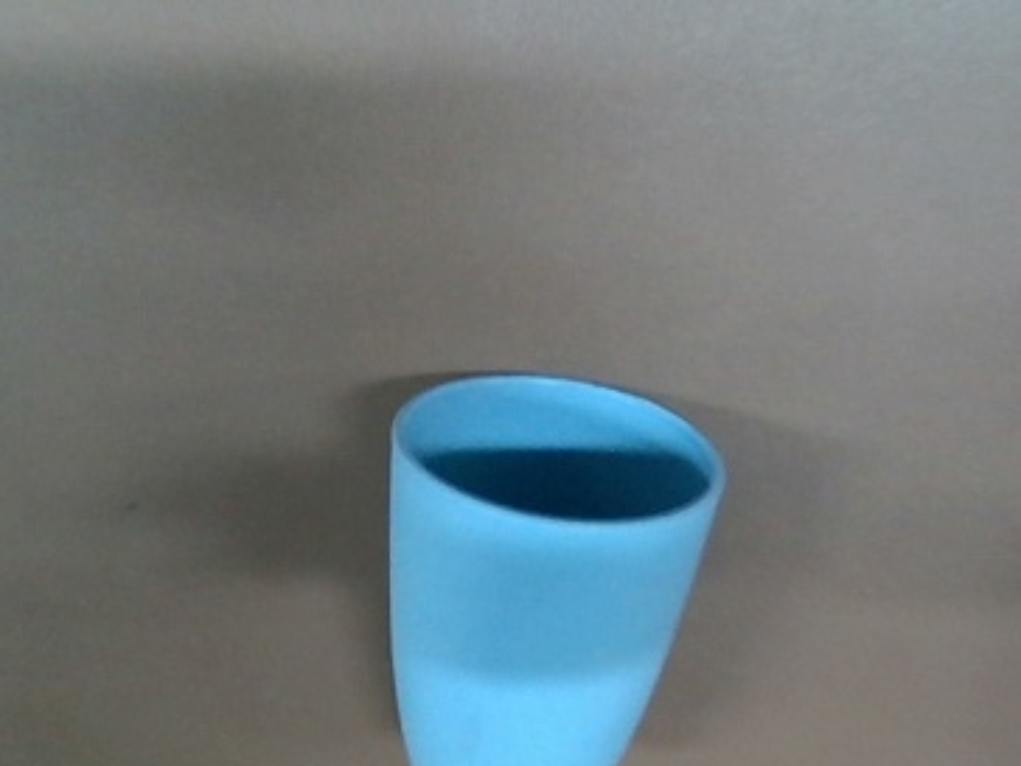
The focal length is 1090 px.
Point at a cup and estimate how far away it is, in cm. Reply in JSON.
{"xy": [497, 669], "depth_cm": 24.9}
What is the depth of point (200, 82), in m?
0.252
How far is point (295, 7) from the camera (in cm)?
24.5
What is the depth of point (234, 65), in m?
0.251
